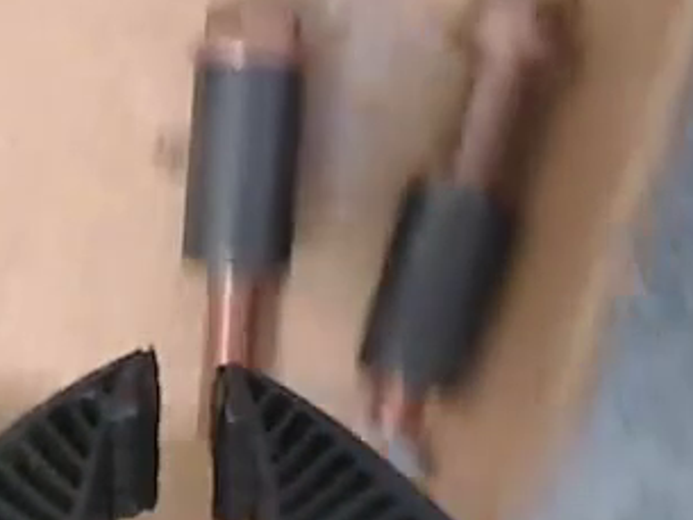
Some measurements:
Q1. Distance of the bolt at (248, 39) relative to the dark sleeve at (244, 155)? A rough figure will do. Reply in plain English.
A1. About 2 cm apart.

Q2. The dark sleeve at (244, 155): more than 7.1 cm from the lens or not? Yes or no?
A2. yes

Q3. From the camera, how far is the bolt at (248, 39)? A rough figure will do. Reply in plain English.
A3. About 17 cm.

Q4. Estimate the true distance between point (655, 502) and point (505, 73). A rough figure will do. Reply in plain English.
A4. Just about 8 cm.

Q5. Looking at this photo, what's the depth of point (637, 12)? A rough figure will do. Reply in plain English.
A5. The camera is 16 cm from point (637, 12).

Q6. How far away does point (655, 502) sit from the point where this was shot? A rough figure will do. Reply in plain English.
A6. 19 cm or so.

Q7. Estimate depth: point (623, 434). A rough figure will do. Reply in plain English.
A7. About 19 cm.

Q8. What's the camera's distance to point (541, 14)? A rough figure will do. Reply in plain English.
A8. Point (541, 14) sits about 18 cm away.

